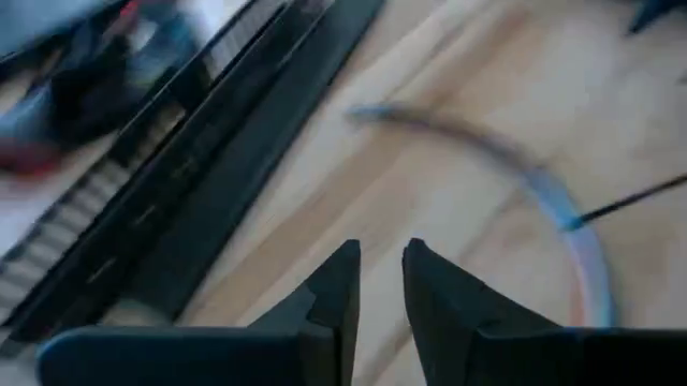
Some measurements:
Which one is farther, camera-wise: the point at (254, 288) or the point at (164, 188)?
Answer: the point at (164, 188)
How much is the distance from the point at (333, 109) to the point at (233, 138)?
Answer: 87 mm
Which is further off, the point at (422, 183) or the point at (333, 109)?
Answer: the point at (333, 109)
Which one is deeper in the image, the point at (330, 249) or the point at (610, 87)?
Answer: the point at (610, 87)
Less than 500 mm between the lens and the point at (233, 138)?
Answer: yes
